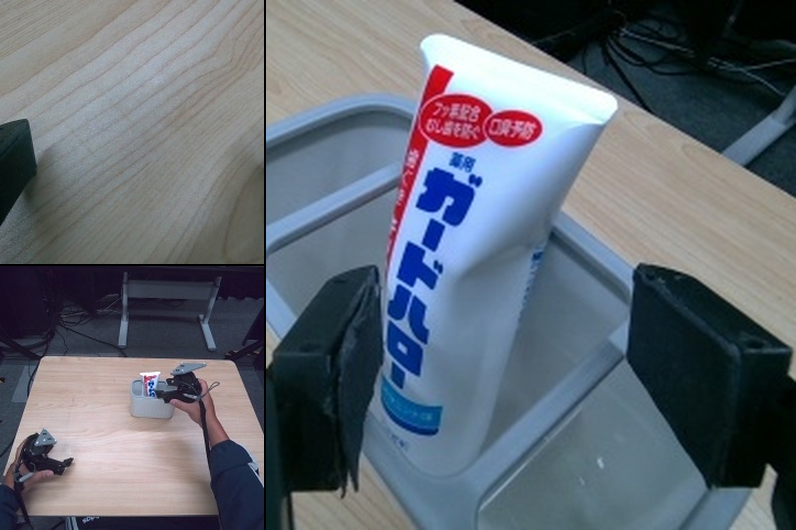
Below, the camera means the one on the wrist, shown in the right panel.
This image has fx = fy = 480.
farther from camera: the surface at (607, 40) or the tube at (468, 274)? -> The surface at (607, 40)
Is the camera closer to the surface at (412, 476) than to the surface at (704, 34)? True or false? -> True
For this image, is the camera closer to the surface at (340, 87) or not, when compared with the surface at (463, 292)? True or false? -> False
What's the z-distance of the surface at (280, 69) from the camera? -> About 0.328 meters
